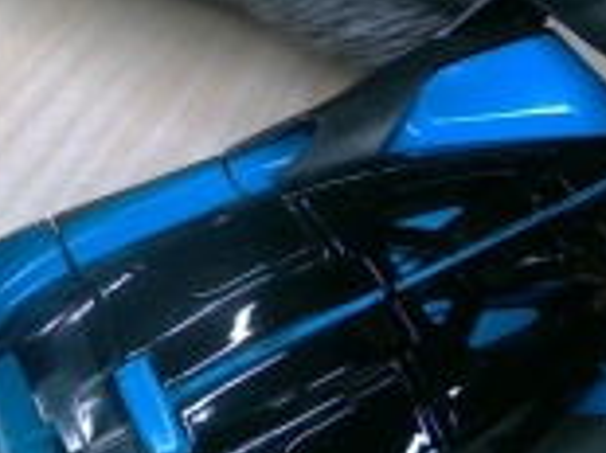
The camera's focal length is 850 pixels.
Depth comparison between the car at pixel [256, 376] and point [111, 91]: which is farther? Point [111, 91].
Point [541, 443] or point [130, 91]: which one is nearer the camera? Point [541, 443].
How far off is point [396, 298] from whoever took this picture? Around 3.8 inches.
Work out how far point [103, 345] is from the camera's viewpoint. Around 3.7 inches.
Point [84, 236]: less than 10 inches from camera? Yes.
